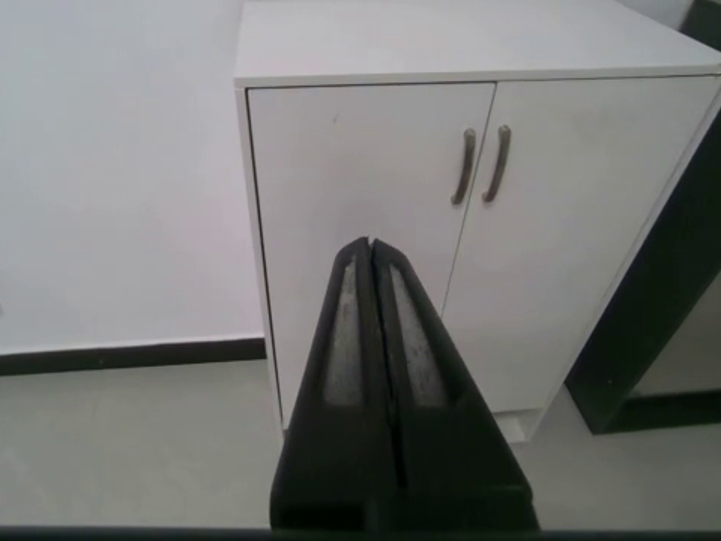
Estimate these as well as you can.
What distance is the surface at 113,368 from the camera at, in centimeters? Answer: 108 centimeters.
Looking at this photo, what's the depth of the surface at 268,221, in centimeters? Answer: 54 centimeters.
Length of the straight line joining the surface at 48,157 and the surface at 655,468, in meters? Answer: 1.28 meters.
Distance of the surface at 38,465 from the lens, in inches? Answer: 36 inches.
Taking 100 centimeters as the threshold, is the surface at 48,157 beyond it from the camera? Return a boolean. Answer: False
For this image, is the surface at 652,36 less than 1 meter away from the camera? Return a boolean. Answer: True
